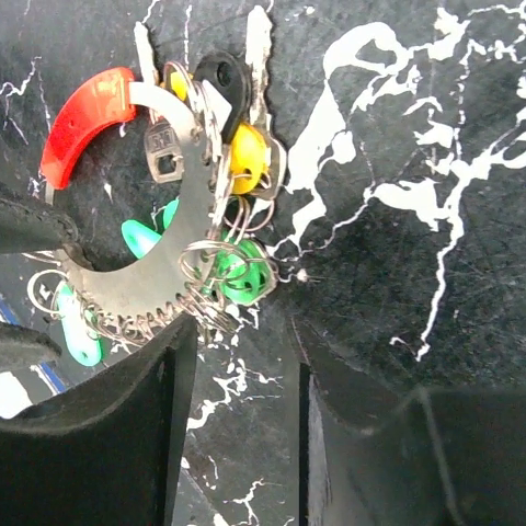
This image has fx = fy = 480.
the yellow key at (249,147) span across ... 1.2 cm
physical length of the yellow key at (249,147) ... 1.9 cm
